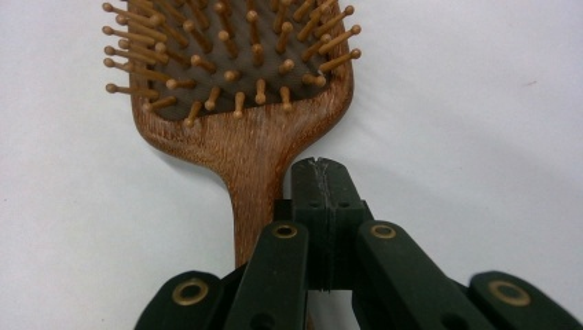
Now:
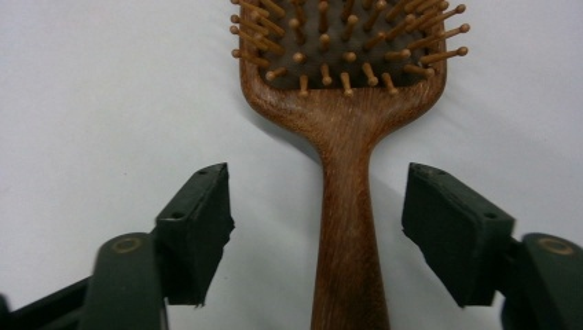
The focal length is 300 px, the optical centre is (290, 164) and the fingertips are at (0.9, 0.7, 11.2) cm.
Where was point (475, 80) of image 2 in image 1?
[387, 84]
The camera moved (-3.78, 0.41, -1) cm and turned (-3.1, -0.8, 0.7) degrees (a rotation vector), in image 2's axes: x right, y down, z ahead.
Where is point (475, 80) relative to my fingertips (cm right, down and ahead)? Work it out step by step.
Match in image 1: (387, 84)
Lens distortion: small
With the camera's turn undone = (387, 84) rotated by (3.1, 0.8, -0.7) degrees = (392, 65)
Disparity in x = 392 - 475 = -83 px
Pixels from centre = 392 - 290 = 102 px
Depth = (focal length × move right - pixels from centre × move ahead) / disparity = (300 × (-3.78) - 102 × (-1)) / (-83) = (-1134 - (-102)) / (-83) = -1032 / (-83) = 12.4 cm
Right of the camera = (x - centre x) × depth / focal length = (475 - 290) × 12.4 / 300 = 7.6 cm
Down from the camera = (y - centre y) × depth / focal length = (80 - 164) × 12.4 / 300 = -3.5 cm
Offset = (right, down, depth) - fingertips = (7.6, -3.5, 12.4) - (0.9, 0.7, 11.2) = (6.7, -4.2, 1.2) cm
Between the fingers? no
